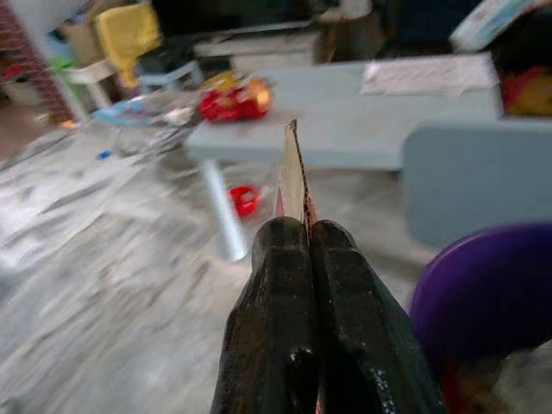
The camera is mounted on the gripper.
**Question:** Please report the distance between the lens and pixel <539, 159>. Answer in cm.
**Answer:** 39.4 cm

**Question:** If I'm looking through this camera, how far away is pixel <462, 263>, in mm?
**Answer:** 352 mm

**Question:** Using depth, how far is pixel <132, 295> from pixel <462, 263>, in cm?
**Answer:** 107.0 cm

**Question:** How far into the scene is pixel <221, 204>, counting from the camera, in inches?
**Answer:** 40.5 in

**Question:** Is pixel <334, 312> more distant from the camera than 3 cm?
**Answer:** yes

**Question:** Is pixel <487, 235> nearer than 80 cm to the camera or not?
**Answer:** yes

